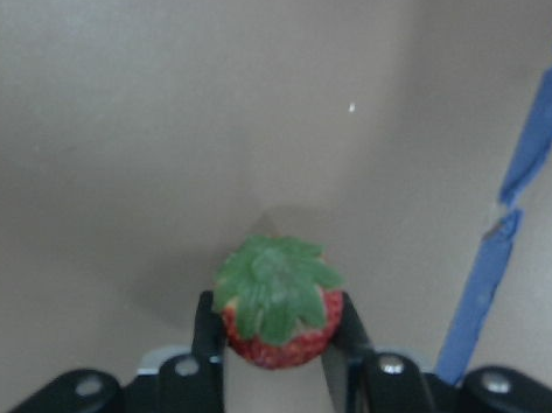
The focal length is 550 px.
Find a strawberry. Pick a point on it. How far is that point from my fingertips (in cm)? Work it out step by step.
Where the fingertips would meet: at (275, 328), depth ≈ 15.9 cm
Strawberry: at (277, 298), depth ≈ 12.9 cm
Forward = object depth − fingertip depth = 12.9 − 15.9 = -3.0 cm
Right of the fingertips ≈ -0.2 cm
Down from the fingertips ≈ -1.4 cm
Total distance = √(forward² + right² + down²) = √((-3.0)² + (-0.2)² + (-1.4)²) = 3.3 cm
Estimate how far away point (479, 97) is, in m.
0.138
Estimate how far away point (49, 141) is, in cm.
13.9
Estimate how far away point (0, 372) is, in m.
0.163
